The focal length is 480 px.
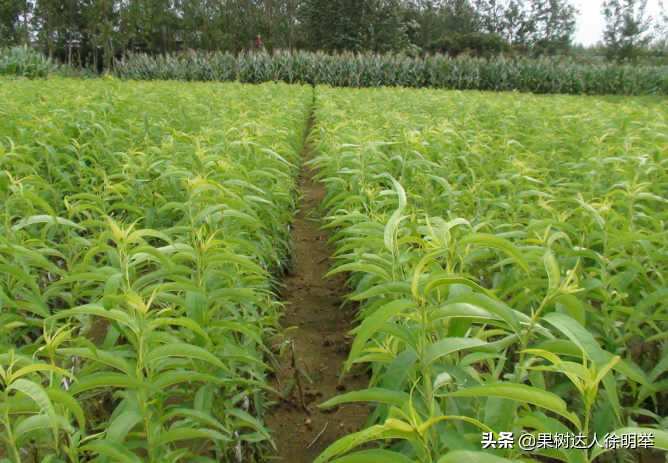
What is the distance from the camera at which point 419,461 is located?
4.07ft

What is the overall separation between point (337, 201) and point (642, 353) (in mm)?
2212

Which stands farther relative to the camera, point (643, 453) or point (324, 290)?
point (324, 290)

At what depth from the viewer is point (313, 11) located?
34.7m

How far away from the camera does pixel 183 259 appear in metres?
1.90

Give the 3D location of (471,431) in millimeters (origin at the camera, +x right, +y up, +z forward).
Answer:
(373, -542, 1288)

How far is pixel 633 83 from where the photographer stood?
21.7 m

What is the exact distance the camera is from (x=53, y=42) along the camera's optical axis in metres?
33.8

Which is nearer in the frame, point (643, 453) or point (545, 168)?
point (643, 453)

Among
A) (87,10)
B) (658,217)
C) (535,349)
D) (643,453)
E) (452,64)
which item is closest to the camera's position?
(535,349)

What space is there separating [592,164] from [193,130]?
3615 mm

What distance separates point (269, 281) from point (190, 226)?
1186 millimetres

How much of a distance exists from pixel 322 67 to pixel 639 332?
2162 cm

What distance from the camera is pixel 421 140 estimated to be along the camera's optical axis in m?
3.76

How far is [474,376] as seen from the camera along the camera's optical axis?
4.53ft

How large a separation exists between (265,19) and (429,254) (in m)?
43.7

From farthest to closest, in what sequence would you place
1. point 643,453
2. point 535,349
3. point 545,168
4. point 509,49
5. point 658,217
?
point 509,49, point 545,168, point 658,217, point 643,453, point 535,349

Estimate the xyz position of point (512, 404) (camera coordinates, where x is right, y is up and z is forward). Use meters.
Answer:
(0.42, -0.41, 1.13)

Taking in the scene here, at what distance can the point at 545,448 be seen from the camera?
115cm

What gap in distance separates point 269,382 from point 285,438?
341 millimetres

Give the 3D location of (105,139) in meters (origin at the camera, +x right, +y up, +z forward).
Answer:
(-1.93, 0.78, 4.01)

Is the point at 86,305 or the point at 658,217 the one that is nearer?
the point at 86,305

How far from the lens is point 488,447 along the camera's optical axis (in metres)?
1.09
